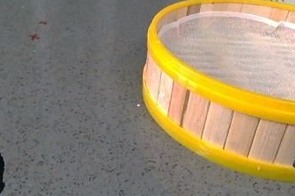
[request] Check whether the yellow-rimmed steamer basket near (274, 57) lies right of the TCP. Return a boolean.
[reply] True
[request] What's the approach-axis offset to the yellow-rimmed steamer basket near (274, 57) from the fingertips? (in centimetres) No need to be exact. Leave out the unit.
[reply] 25
